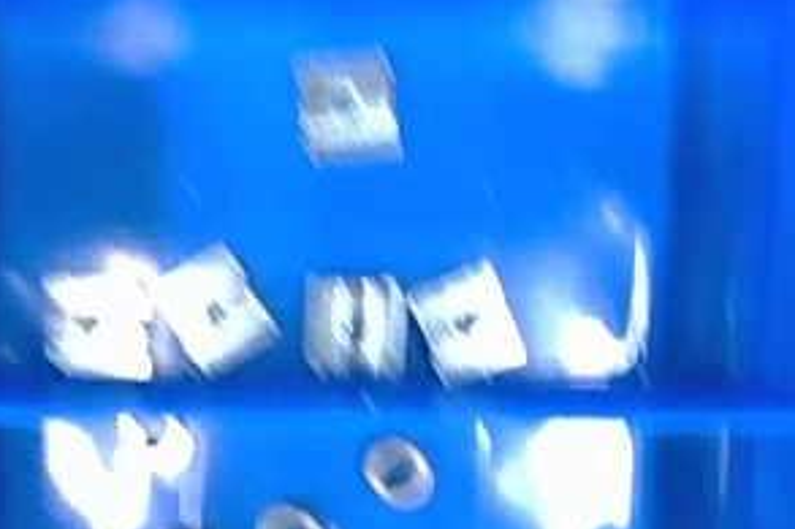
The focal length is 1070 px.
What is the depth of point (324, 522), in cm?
24.6
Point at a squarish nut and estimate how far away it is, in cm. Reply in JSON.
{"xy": [348, 107], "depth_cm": 23.2}
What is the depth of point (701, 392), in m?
0.219
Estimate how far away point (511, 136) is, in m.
0.234
